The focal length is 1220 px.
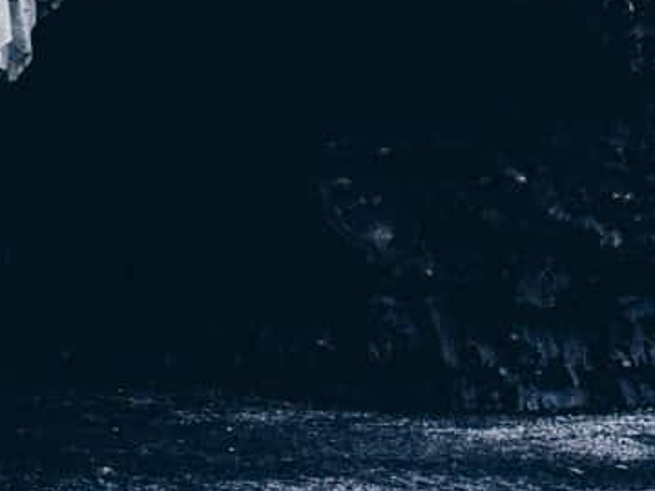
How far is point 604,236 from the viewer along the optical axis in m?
26.6

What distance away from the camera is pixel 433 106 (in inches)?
1034

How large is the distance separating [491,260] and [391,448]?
6.75m

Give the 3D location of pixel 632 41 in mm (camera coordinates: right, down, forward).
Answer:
(6474, -4339, 25198)

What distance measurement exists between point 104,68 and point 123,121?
1.81 meters

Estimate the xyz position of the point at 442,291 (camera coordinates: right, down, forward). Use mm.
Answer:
(2563, 1006, 27095)

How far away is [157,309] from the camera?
29993 millimetres

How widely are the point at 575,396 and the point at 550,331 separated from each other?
155 centimetres

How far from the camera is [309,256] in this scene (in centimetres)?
2738

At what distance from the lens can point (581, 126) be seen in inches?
1043

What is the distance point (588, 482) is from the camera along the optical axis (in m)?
17.8

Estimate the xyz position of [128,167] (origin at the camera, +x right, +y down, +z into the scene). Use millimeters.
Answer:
(-4542, -1854, 29064)

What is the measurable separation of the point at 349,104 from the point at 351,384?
244 inches

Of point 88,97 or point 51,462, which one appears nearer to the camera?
point 51,462

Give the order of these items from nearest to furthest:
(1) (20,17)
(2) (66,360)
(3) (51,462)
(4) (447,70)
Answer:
(1) (20,17)
(3) (51,462)
(4) (447,70)
(2) (66,360)

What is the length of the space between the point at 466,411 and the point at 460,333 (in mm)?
1723

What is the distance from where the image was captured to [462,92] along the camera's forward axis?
85.8 ft

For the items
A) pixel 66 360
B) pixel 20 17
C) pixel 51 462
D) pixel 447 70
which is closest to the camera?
pixel 20 17

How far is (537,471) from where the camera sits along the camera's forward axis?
1886 cm

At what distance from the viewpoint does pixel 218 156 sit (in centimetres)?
2795

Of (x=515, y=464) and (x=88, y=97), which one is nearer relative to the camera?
(x=515, y=464)

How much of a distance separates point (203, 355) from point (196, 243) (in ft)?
8.48
